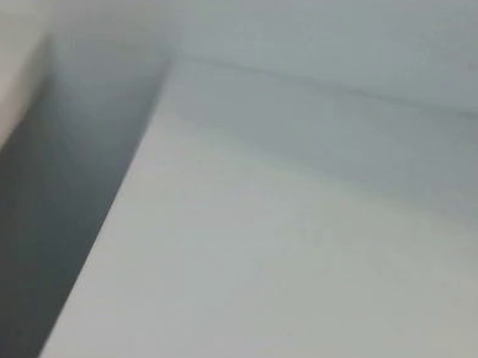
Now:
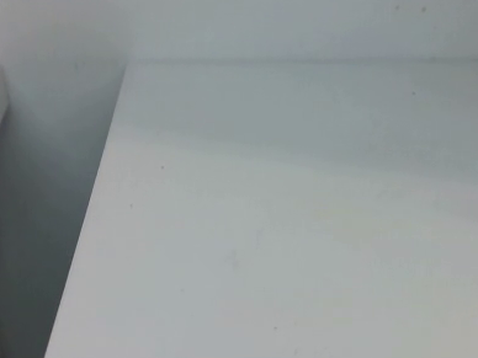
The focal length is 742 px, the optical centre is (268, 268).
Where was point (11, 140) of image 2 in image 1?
[45, 110]
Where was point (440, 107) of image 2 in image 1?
[473, 162]
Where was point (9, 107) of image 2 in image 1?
[48, 78]
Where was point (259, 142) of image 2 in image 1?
[294, 158]
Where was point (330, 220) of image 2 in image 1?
[354, 247]
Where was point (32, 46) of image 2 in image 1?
[88, 22]
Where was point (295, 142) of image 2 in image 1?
[329, 165]
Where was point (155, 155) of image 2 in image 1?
[191, 150]
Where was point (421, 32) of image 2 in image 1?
[467, 88]
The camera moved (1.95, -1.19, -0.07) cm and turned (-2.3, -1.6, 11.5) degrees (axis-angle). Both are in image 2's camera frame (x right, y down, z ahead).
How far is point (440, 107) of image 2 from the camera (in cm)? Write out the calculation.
Match in image 1: (473, 162)
Lens distortion: small
Corrected for the turn = (473, 162) rotated by (2.3, 1.6, -11.5) degrees = (468, 89)
Disparity in x = 468 - 440 = 28 px
Pixels from centre = 468 - 268 = 200 px
Depth = (focal length * move right - pixels from centre * move ahead) / disparity = (742 * 1.95 - 200 * (-0.07)) / 28 = (1446.9 - (-14)) / 28 = 1460.9 / 28 = 52.2 cm
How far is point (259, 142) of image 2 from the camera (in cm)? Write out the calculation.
Match in image 1: (294, 158)
Lens distortion: small
Corrected for the turn = (294, 158) rotated by (2.3, 1.6, -11.5) degrees = (289, 122)
Disparity in x = 289 - 259 = 30 px
Pixels from centre = 289 - 268 = 21 px
Depth = (focal length * move right - pixels from centre * move ahead) / disparity = (742 * 1.95 - 21 * (-0.07)) / 30 = (1446.9 - (-1.47)) / 30 = 1448.37 / 30 = 48.3 cm
